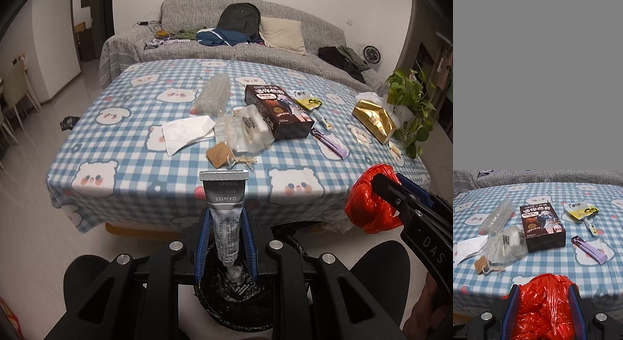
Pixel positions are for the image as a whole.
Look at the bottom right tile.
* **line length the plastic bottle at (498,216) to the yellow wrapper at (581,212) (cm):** 25.0
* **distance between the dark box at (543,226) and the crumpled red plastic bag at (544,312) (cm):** 24.7
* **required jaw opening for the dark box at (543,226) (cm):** 8.9
